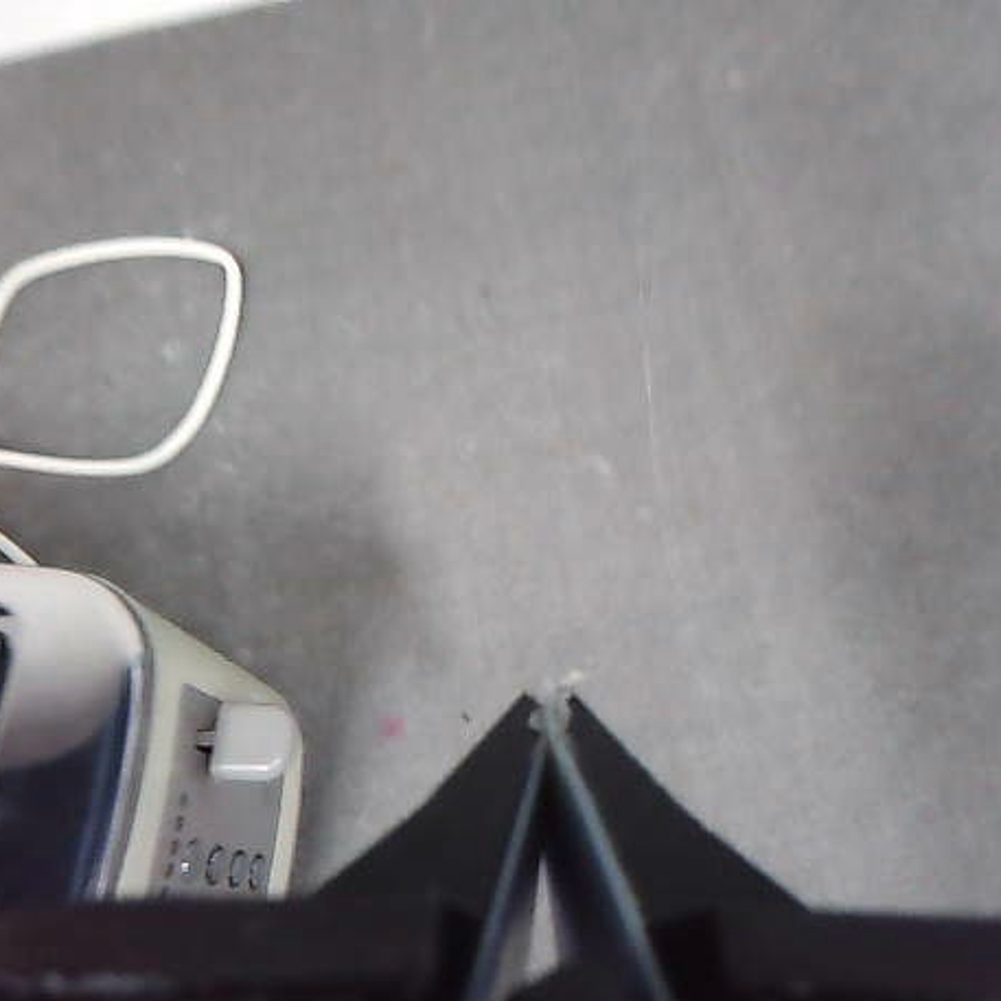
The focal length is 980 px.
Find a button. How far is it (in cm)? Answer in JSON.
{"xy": [252, 739], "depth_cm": 35.3}
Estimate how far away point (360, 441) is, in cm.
54.3
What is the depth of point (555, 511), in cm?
51.9
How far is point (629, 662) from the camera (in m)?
0.487
